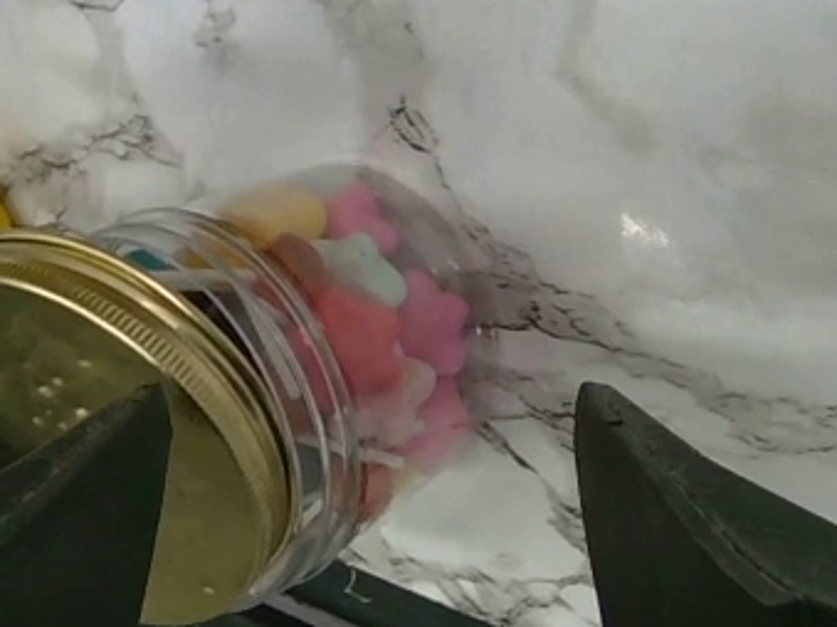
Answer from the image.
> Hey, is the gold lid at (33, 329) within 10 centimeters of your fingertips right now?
Yes.
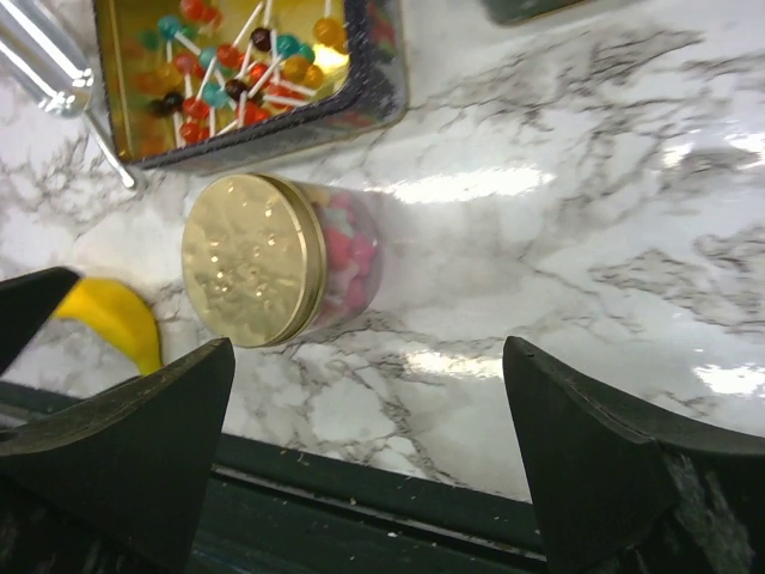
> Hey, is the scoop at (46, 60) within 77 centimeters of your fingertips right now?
Yes.
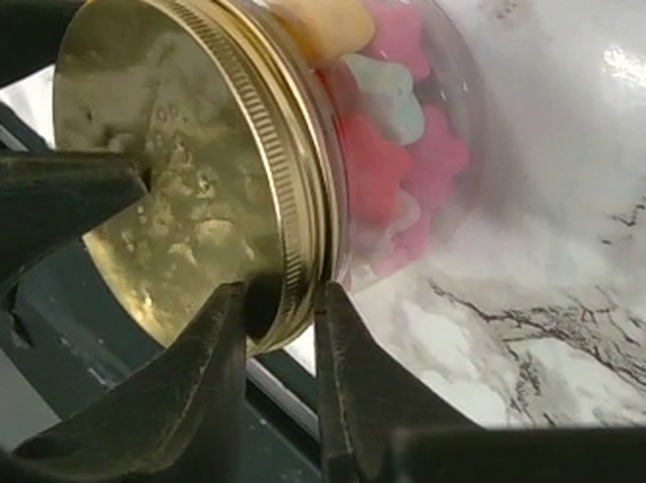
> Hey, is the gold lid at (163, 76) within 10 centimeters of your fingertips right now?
Yes.
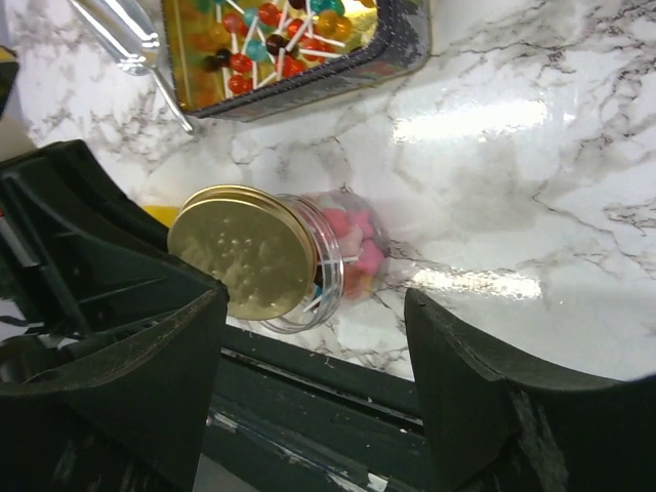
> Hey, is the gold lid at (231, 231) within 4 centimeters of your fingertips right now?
No.
